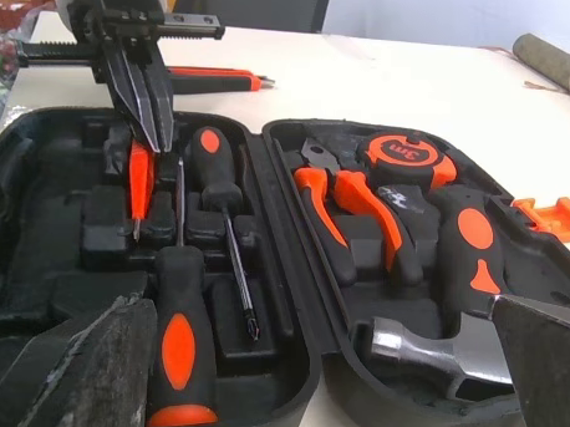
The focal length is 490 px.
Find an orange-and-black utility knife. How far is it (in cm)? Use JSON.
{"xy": [354, 196], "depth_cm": 27.8}
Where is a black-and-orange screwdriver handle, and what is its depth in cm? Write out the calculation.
Position in the image: (469, 247)
Opposite edges: (438, 256), (499, 246)
Apparent size = √((499 − 438)² + (256 − 246)²) = 62 px
Actual size ≈ 3.0 cm
Depth = focal length × actual size / apparent size = 490 × 3.0 / 62 = 23.7 cm
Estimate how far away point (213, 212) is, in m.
0.24
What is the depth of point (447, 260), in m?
0.23
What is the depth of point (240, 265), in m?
0.21
